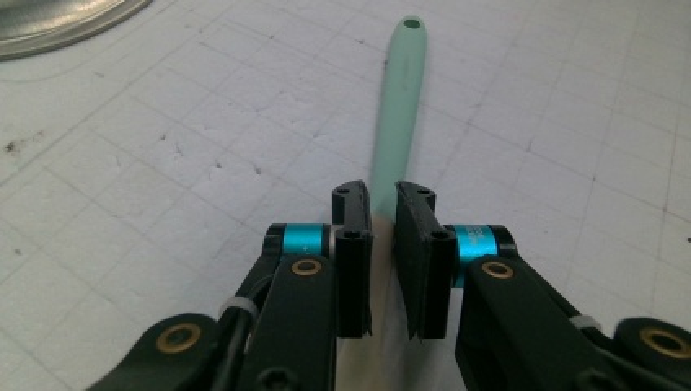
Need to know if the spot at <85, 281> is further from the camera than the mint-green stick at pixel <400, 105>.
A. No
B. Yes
A
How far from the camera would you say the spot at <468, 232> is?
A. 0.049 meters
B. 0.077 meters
B
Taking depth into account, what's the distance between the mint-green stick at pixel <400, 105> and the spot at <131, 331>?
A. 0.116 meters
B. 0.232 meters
A
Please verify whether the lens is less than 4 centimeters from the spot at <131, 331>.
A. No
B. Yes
A
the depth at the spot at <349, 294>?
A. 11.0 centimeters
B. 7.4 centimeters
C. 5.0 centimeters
B
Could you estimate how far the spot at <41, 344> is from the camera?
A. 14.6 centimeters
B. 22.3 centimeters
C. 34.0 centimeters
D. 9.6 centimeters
D
